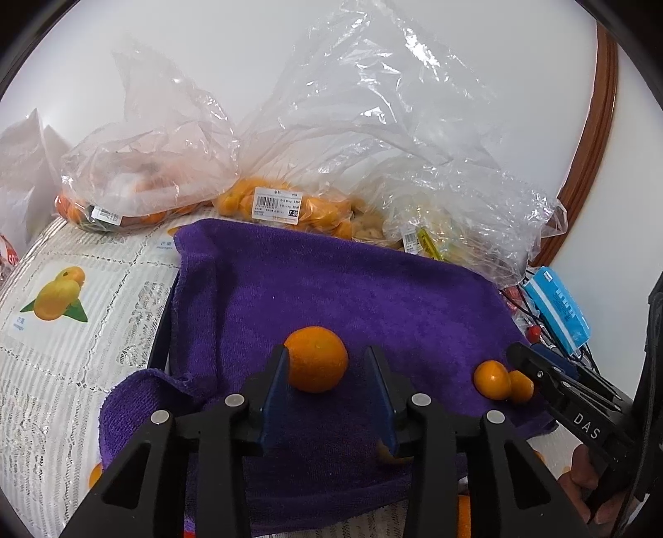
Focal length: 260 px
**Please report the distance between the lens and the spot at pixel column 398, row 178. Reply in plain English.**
In camera coordinates, the spot at pixel column 398, row 178 has a depth of 0.244 m.

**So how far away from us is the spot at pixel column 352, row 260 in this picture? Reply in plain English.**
From where the picture was taken, the spot at pixel column 352, row 260 is about 0.243 m away.

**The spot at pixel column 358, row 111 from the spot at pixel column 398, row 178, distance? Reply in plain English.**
The spot at pixel column 398, row 178 lies at a distance from the spot at pixel column 358, row 111 of about 0.145 m.

